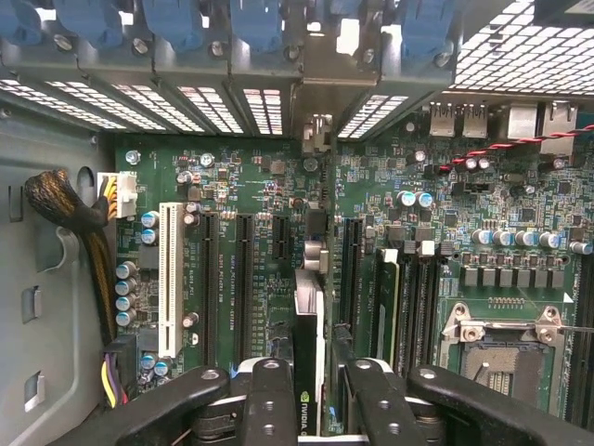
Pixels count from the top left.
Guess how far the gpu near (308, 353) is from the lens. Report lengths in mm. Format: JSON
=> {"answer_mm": 131}
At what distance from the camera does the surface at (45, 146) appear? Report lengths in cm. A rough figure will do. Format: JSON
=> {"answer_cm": 16}
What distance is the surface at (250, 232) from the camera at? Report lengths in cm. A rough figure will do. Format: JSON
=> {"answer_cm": 21}
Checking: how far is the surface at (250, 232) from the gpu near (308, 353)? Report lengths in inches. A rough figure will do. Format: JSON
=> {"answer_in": 4}
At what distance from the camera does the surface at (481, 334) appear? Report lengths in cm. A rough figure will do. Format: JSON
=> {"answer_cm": 22}
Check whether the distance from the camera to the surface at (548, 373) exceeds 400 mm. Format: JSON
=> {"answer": false}
